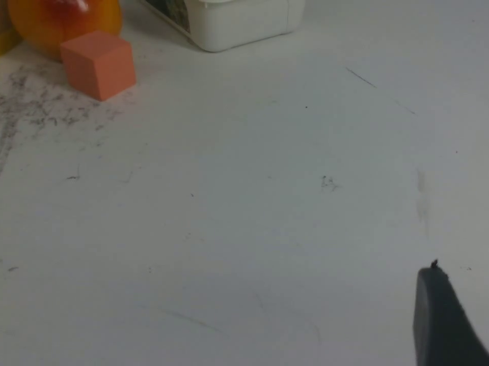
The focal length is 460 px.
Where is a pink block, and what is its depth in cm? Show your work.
Location: (98, 66)
Edges: (67, 76), (132, 55)
Apparent size = √((132 - 67)² + (76 - 55)²) = 68 px
True size ≈ 5.0 cm
Depth = focal length · true size / apparent size = 460 · 5.0 / 68 = 33.8 cm
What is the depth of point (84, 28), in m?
0.34
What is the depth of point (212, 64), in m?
0.41
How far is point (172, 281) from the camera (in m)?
0.24
